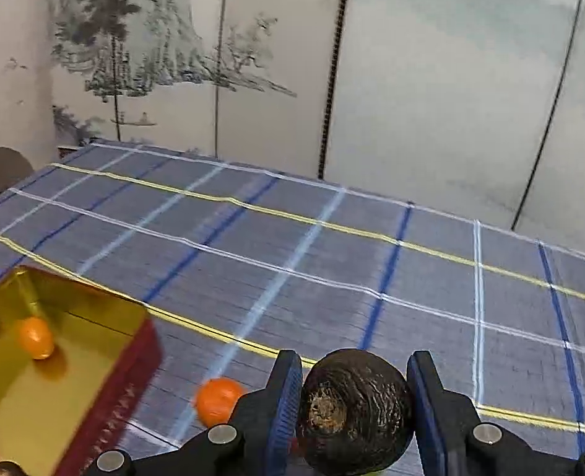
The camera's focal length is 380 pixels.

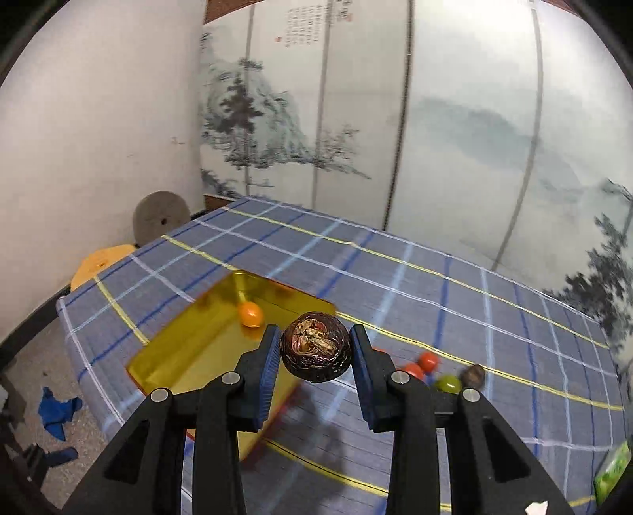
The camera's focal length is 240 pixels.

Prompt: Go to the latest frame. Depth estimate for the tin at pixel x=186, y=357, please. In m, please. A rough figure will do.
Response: 0.28 meters

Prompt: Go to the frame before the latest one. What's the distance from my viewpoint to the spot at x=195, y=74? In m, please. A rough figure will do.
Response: 1.20 meters

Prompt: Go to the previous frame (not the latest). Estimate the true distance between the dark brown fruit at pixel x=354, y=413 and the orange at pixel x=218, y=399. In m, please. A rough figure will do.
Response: 0.17 meters

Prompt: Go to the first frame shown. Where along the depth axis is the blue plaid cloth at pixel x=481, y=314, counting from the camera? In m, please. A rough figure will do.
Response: 0.35 meters

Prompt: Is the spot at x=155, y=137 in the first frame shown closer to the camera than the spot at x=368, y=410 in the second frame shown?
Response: no

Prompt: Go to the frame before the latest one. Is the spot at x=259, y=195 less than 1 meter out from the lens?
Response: yes

